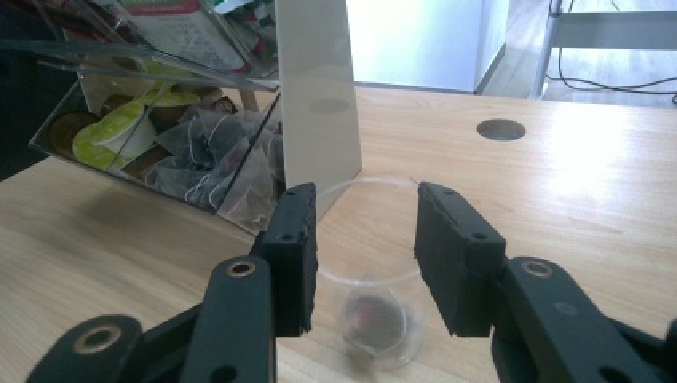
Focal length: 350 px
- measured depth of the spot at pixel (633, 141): 0.333 meters
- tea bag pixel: (368, 313)
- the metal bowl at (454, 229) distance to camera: Not in the image
